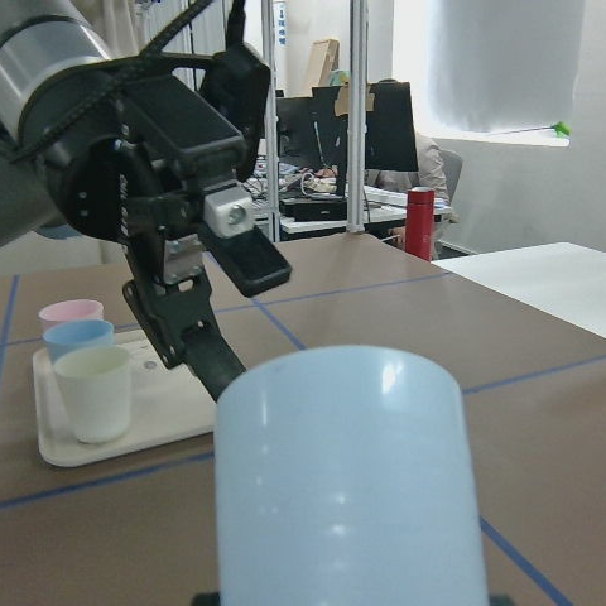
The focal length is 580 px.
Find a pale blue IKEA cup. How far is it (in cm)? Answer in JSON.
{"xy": [73, 335], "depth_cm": 68.8}
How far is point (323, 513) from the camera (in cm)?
12.3
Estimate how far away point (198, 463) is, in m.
0.57
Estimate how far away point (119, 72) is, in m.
0.31
